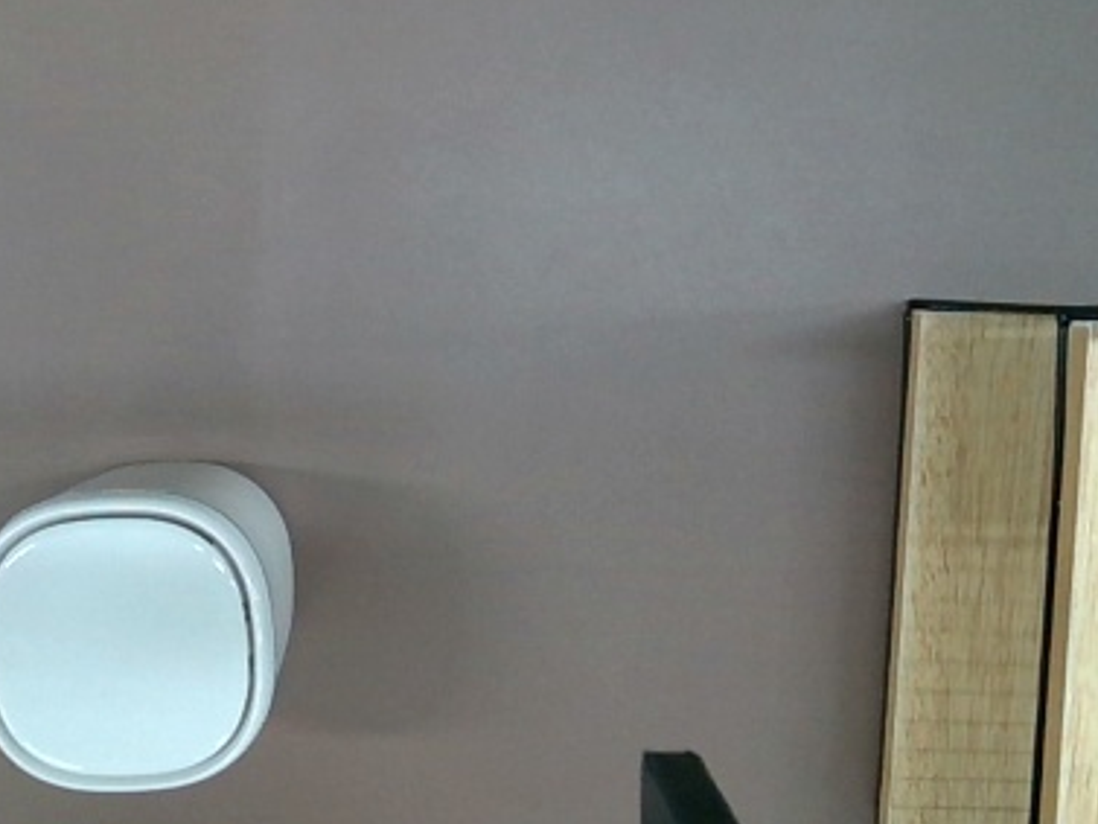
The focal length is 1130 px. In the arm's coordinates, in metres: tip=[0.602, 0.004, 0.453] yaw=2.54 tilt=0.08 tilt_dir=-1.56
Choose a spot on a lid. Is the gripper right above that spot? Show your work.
Lid: at (117, 639)
Going straight down, the gripper lands at: (416, 405)
Offset right in the picture ≈ -0.126 m
Offset up in the picture ≈ -0.084 m
Picture right, in the arm's axes = (cos(yaw), sin(yaw)) = (cos(2.54), sin(2.54)) = (-0.824, 0.566)
Picture up, in the arm's axes = (-sin(yaw), cos(yaw)) = (-0.566, -0.824)
Move = offset right · picture right + offset up · picture up = -0.126 · (-0.824, 0.566) + (-0.084) · (-0.566, -0.824) = (0.151, -0.002) m
Target = tip + move = (0.602, 0.004) + (0.151, -0.002) = (0.753, 0.002) m
Length of the move = √(0.151² + (-0.002)²) = 0.151 m
Lined up (within 0.02 m)? 0.151 ≥ 0.02, so no
